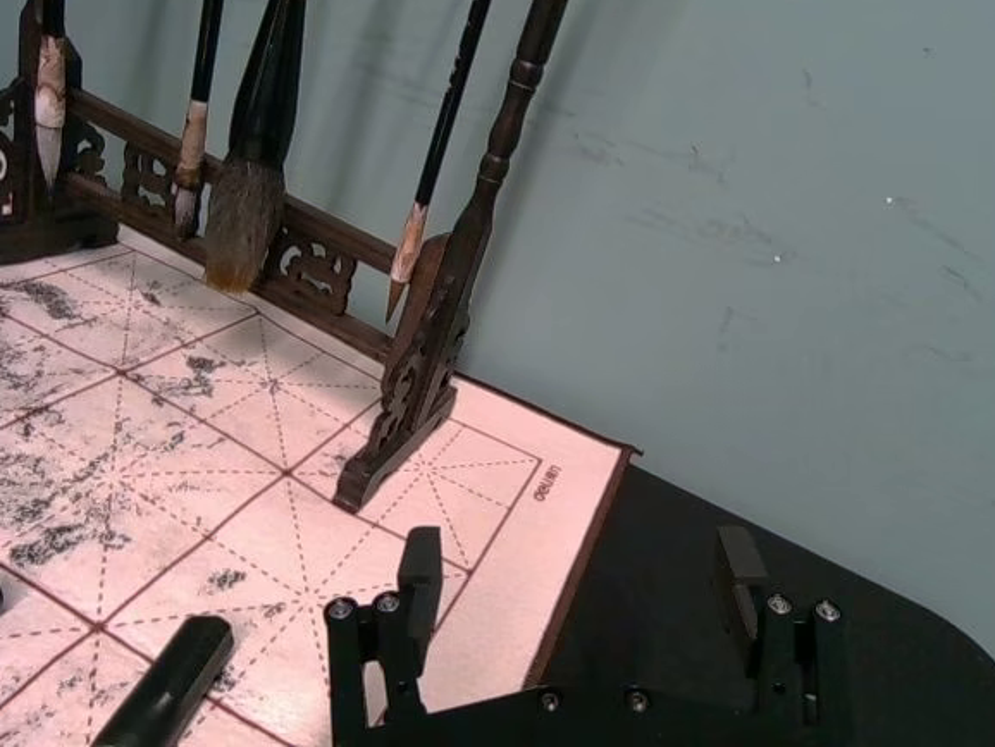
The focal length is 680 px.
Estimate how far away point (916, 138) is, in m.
0.334
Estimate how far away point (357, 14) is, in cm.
38.7
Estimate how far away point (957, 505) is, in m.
0.390
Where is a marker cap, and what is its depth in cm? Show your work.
Location: (169, 687)
Edge pixels: (145, 673), (196, 711)
Span in the image = sqrt((196 - 145)^2 + (711 - 673)^2) = 64 px
Actual span ≈ 1.9 cm
Depth = focal length * actual span / span in the image = 680 * 1.9 / 64 = 20.2 cm
